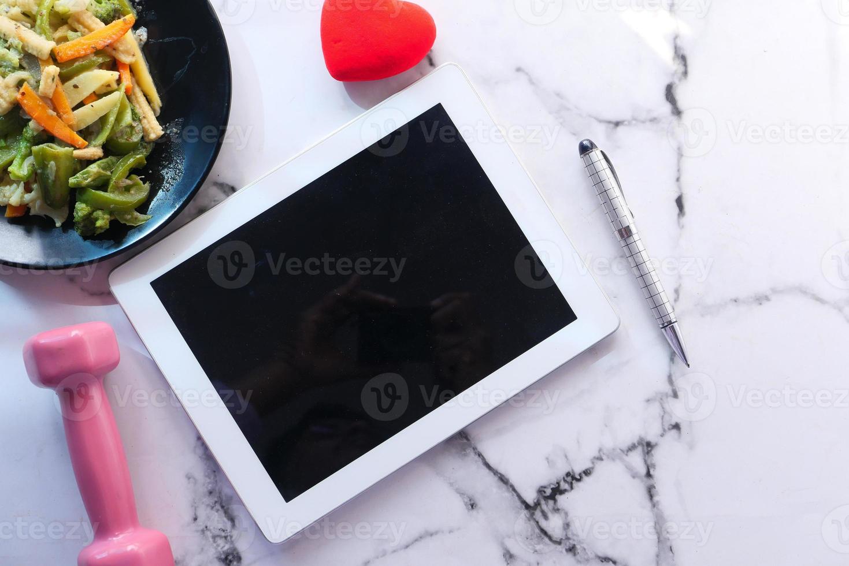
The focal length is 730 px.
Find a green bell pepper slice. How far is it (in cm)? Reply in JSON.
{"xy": [116, 197], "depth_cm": 39.0}
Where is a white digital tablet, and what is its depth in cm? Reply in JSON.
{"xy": [364, 302], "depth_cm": 41.9}
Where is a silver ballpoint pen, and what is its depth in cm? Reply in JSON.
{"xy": [631, 241], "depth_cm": 42.4}
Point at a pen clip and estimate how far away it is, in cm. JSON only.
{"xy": [617, 180], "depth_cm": 43.2}
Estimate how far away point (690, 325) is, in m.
0.440
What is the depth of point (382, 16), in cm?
40.1
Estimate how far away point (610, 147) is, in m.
0.441
